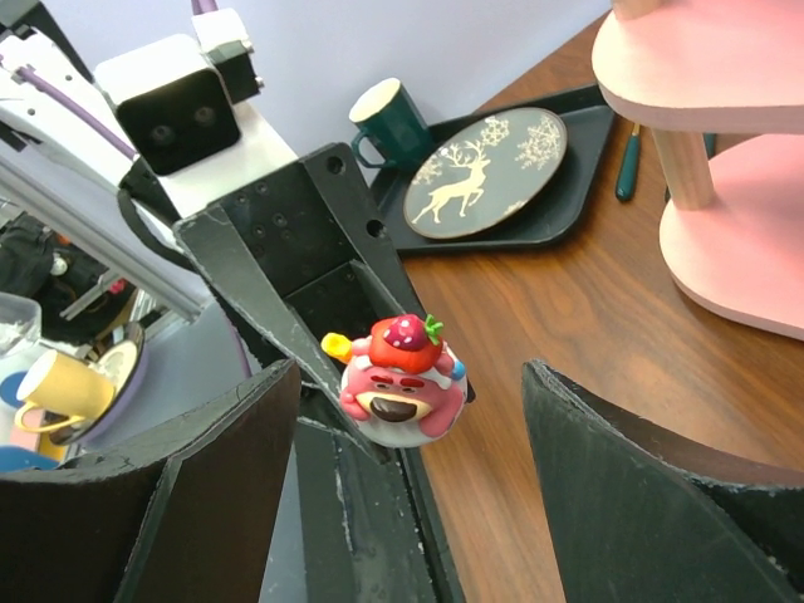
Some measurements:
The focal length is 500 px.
How far forward of the tool tip is the black tray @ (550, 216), along the tool axis?
31.5 centimetres
Distance between end-effector fingertips and the toy @ (403, 383)?
1.2 centimetres
If the gripper were to line up with the black tray, would it shift left or right?
right
